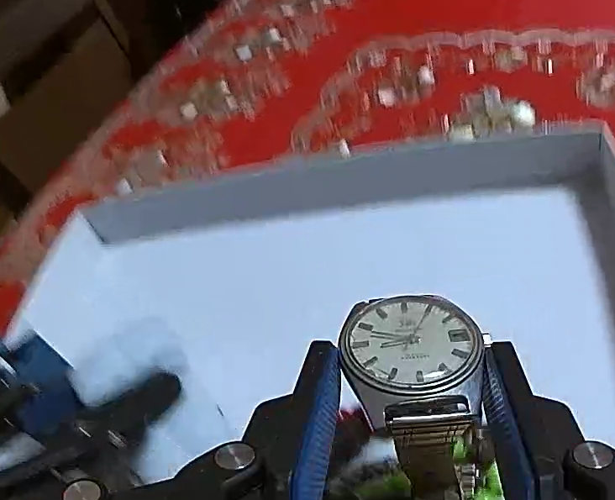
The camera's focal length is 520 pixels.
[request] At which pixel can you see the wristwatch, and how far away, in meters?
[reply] [412, 355], 0.112 m
